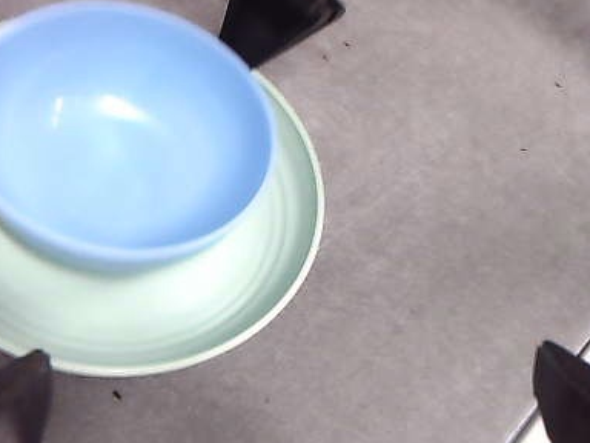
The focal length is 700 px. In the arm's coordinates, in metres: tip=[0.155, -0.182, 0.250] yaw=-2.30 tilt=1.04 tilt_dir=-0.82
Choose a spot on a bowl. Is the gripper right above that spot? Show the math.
Bowl: at (108, 128)
Where the gripper would land: below the picture
Offset right in the picture ≈ -0.069 m
Offset up in the picture ≈ 0.173 m
Picture right, in the arm's axes = (cos(yaw), sin(yaw)) = (cos(-2.30), sin(-2.30)) = (-0.666, -0.746)
Picture up, in the arm's axes = (-sin(yaw), cos(yaw)) = (0.746, -0.666)
Move = offset right * picture right + offset up * picture up = -0.069 * (-0.666, -0.746) + 0.173 * (0.746, -0.666) = (0.175, -0.064) m
New position = tip + move = (0.155, -0.182) + (0.175, -0.064) = (0.330, -0.246) m
Distance to move = sqrt(0.175^2 + (-0.064)^2) = 0.186 m
Lined up (within 0.02 m)? 0.186 >= 0.02, so no
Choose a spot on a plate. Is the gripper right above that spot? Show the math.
Plate: at (178, 306)
Where the gripper would land: below the picture
Offset right in the picture ≈ -0.028 m
Offset up in the picture ≈ 0.097 m
Picture right, in the arm's axes = (cos(yaw), sin(yaw)) = (cos(-2.30), sin(-2.30)) = (-0.666, -0.746)
Picture up, in the arm's axes = (-sin(yaw), cos(yaw)) = (0.746, -0.666)
Move = offset right * picture right + offset up * picture up = -0.028 * (-0.666, -0.746) + 0.097 * (0.746, -0.666) = (0.091, -0.044) m
New position = tip + move = (0.155, -0.182) + (0.091, -0.044) = (0.246, -0.226) m
Distance to move = sqrt(0.091^2 + (-0.044)^2) = 0.101 m
Lined up (within 0.02 m)? 0.101 >= 0.02, so no
